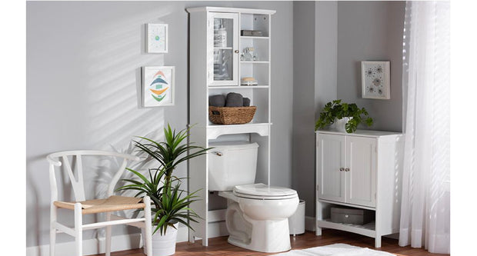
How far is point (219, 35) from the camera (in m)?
4.48
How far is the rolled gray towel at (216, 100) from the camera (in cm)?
454.7
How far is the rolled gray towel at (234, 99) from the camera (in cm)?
456.2
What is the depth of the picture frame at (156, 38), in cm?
431.2
